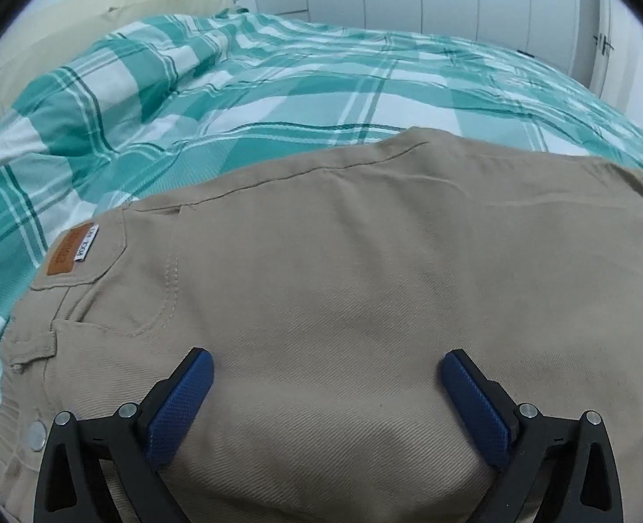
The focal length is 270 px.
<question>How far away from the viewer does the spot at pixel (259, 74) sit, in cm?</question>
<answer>35.5 cm</answer>
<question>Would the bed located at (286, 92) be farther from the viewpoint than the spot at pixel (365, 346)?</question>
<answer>Yes</answer>
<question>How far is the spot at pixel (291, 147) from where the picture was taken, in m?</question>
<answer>0.184 m</answer>
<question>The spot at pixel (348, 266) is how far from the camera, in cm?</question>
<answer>11.9 cm</answer>
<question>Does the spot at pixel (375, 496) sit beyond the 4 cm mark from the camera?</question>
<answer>Yes</answer>
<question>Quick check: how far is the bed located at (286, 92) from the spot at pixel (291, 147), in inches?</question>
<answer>5.3 in</answer>
